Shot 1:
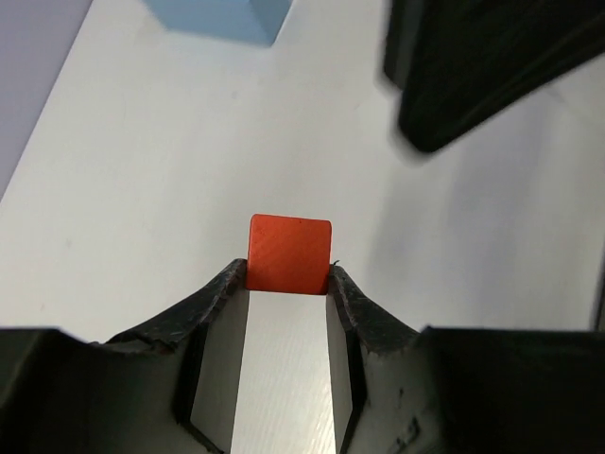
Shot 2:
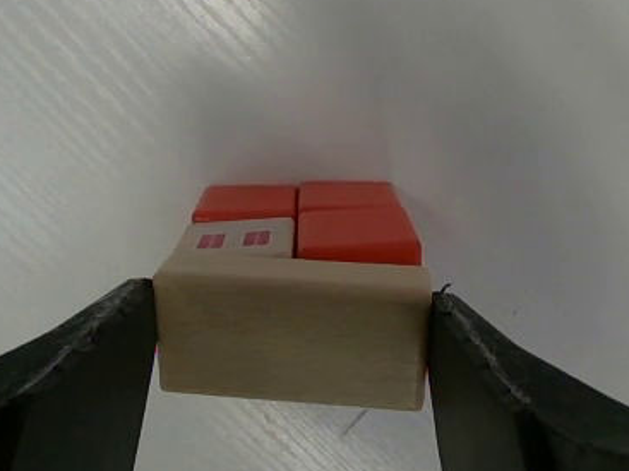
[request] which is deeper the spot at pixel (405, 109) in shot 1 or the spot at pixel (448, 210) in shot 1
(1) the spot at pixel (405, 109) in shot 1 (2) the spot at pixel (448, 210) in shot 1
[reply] 2
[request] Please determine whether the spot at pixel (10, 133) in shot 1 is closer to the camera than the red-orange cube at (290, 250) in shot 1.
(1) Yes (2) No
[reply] 2
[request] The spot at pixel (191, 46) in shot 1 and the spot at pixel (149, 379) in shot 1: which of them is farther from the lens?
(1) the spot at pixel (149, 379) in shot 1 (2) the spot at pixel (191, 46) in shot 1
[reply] 2
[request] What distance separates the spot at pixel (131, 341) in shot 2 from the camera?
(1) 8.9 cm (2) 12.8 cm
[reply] 2
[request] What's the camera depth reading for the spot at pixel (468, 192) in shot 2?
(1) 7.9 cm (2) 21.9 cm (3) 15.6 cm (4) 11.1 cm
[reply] 2
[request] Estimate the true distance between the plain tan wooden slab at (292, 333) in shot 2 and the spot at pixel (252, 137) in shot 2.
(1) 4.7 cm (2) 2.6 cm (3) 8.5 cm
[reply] 3
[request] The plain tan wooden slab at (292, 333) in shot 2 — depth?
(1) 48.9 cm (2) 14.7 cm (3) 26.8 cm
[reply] 2
